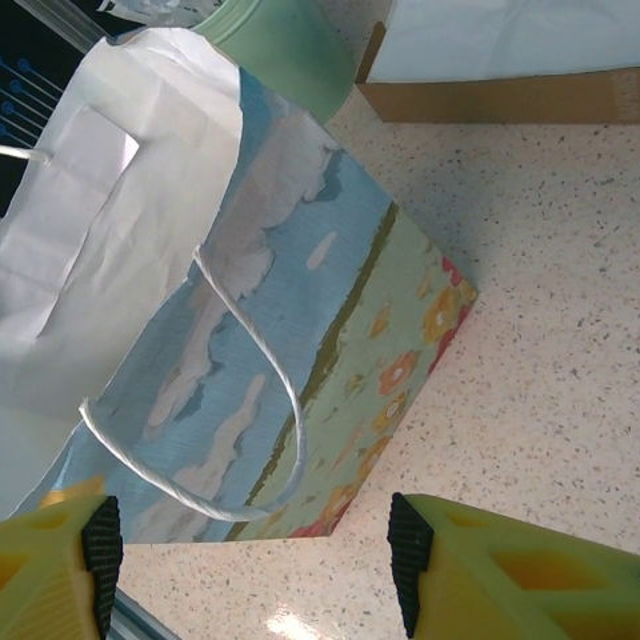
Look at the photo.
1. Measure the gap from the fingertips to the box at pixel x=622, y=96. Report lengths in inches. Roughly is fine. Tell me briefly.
Roughly 14 inches.
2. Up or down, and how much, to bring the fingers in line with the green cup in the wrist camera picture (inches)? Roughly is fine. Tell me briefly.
4 inches up.
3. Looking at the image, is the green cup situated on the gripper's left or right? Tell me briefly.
Right.
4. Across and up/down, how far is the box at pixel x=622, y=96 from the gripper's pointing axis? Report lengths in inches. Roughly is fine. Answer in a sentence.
Shift 9 inches right and 2 inches up.
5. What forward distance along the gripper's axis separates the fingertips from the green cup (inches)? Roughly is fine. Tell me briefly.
About 17 inches.
